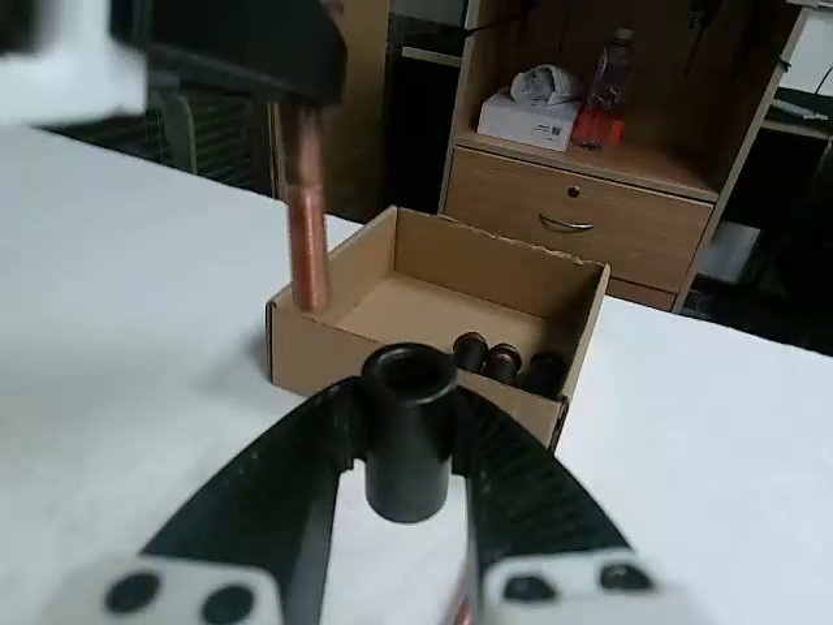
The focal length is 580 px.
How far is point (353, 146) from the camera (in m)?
1.477
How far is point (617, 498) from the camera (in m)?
0.280
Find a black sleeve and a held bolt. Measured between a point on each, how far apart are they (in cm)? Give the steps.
Black sleeve: pixel (410, 444), depth ≈ 12.4 cm
Held bolt: pixel (302, 195), depth ≈ 14.7 cm
Gap across the image ≈ 6.4 cm
Depth gap = 14.7 - 12.4 = 2.3 cm
Total distance = √(gap across the image² + depth gap²) = √(6.4² + 2.3²) = 6.8 cm
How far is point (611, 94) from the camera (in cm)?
116.0
